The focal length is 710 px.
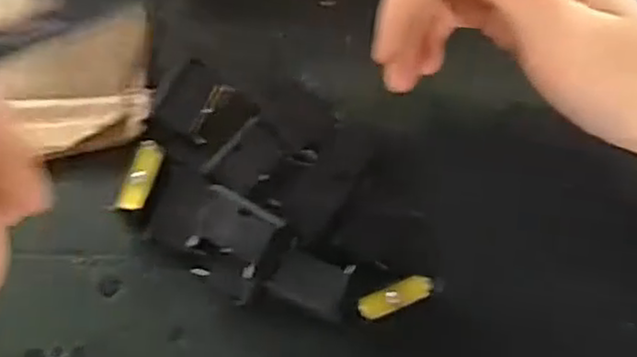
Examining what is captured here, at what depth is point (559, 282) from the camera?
32.2cm

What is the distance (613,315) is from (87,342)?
23.3 cm

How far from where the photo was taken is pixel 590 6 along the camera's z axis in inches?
8.54

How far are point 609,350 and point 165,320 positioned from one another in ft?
0.643

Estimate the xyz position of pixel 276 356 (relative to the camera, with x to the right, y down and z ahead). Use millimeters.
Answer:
(-18, 77, 307)

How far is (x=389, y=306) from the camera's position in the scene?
0.293 meters

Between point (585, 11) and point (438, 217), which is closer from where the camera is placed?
point (585, 11)

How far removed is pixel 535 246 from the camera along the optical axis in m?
0.324

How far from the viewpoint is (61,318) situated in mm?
314

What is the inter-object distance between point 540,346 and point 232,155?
162 millimetres

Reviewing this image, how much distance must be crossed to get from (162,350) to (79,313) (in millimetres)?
40

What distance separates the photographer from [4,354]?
0.306 m

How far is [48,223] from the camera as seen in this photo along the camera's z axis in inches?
12.43

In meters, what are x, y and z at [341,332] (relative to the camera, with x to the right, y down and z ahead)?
(0.010, 0.066, 0.306)

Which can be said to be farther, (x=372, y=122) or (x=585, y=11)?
(x=372, y=122)

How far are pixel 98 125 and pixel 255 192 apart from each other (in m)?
0.078

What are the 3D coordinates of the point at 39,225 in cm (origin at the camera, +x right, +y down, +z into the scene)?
(-12.4, 2.1, 31.5)

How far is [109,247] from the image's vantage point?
321mm

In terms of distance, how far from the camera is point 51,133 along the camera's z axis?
0.315 metres

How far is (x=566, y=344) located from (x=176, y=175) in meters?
0.190

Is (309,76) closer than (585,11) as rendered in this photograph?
No
